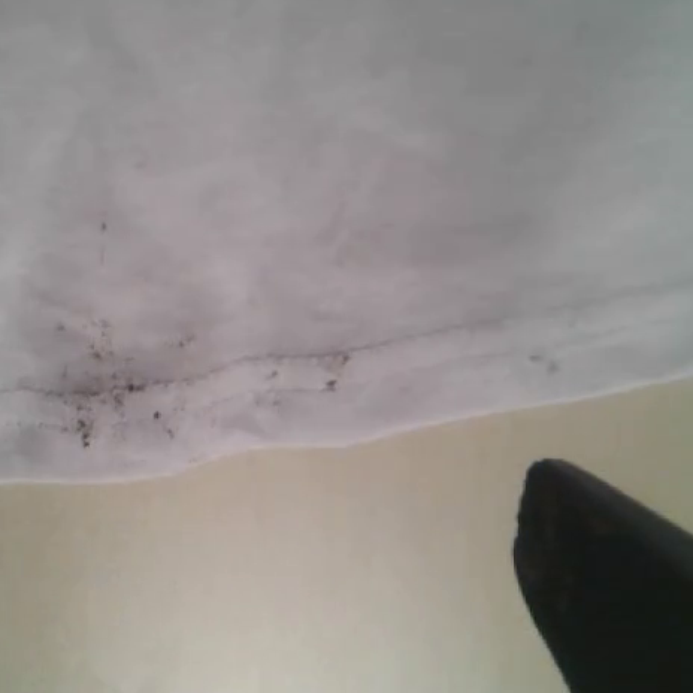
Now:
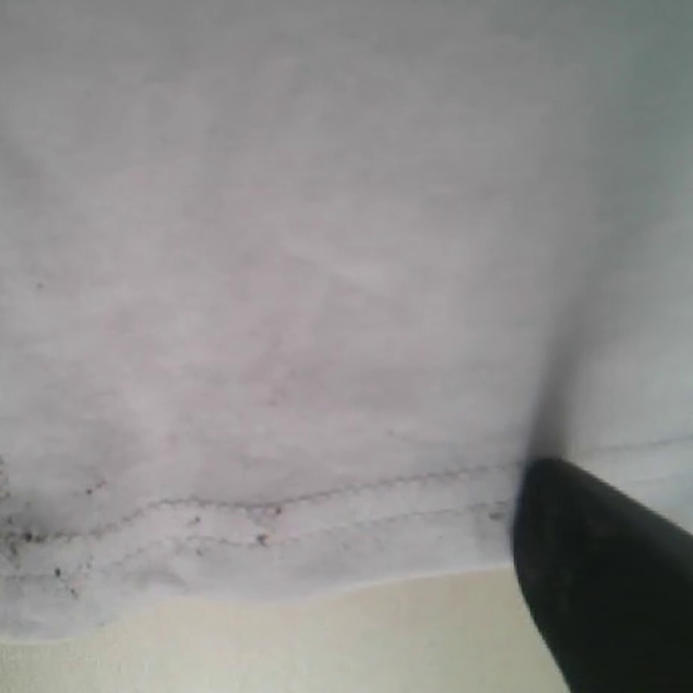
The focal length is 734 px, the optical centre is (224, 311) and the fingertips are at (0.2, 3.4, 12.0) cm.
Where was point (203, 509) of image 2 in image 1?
[279, 364]
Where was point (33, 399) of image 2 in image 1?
[134, 267]
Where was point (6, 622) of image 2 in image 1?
[113, 464]
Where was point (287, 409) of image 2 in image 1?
[350, 269]
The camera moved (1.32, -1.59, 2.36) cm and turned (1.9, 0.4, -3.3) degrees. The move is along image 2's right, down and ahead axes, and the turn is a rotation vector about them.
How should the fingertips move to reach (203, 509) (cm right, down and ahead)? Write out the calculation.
In image 1: (279, 364)
Lens distortion: small
Without the rotation = (279, 364) rotated by (-1.9, -0.4, 3.3) degrees = (270, 391)
Parallax in y = 391 - 509 = -118 px
Pixels from centre = 391 - 311 = 80 px
Depth = (focal length * move down - pixels from centre * move ahead) / parallax = (734 * (-1.59) - 80 * 2.36) / (-118) = (-1167.06 - 188.8) / (-118) = -1355.86 / (-118) = 11.5 cm
Right of the camera = (x - centre x) * depth / focal length = (203 - 224) * 11.5 / 734 = -0.3 cm
Down from the camera = (y - centre y) * depth / focal length = (509 - 311) * 11.5 / 734 = 3.1 cm
Offset = (right, down, depth) - fingertips = (-0.3, 3.1, 11.5) - (0.2, 3.4, 12.0) = (-0.5, -0.3, -0.5) cm
Between the fingers? yes
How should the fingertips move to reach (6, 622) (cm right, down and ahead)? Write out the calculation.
In image 1: (113, 464)
Lens distortion: small
Without the rotation = (113, 464) rotated by (-1.9, -0.4, 3.3) degrees = (98, 483)
Parallax in y = 483 - 622 = -139 px
Pixels from centre = 483 - 311 = 172 px
Depth = (focal length * move down - pixels from centre * move ahead) / parallax = (734 * (-1.59) - 172 * 2.36) / (-139) = (-1167.06 - 405.92) / (-139) = -1572.98 / (-139) = 11.3 cm
Right of the camera = (x - centre x) * depth / focal length = (6 - 224) * 11.3 / 734 = -3.4 cm
Down from the camera = (y - centre y) * depth / focal length = (622 - 311) * 11.3 / 734 = 4.8 cm
Offset = (right, down, depth) - fingertips = (-3.4, 4.8, 11.3) - (0.2, 3.4, 12.0) = (-3.6, 1.4, -0.7) cm
Between the fingers? maybe
